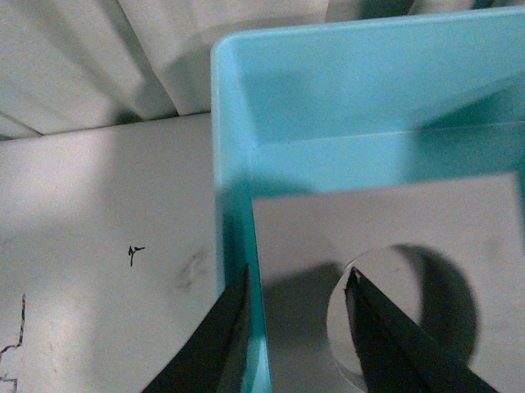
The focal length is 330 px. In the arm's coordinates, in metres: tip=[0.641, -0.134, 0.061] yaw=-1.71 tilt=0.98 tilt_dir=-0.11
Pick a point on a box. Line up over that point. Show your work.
Box: at (383, 102)
Where the gripper would land: (286, 293)
Gap right in the picture ≈ 0.071 m
Gap up in the picture ≈ 0.136 m
Picture right, in the arm's axes = (cos(yaw), sin(yaw)) = (cos(-1.71), sin(-1.71)) = (-0.139, -0.990)
Picture up, in the arm's axes = (-sin(yaw), cos(yaw)) = (0.990, -0.139)
Move = gap right * picture right + gap up * picture up = 0.071 * (-0.139, -0.990) + 0.136 * (0.990, -0.139) = (0.125, -0.089) m
New position = tip + move = (0.641, -0.134) + (0.125, -0.089) = (0.766, -0.223) m
Length of the move = sqrt(0.125^2 + (-0.089)^2) = 0.153 m
Already lined up (within 0.02 m)? 0.153 >= 0.02, so no
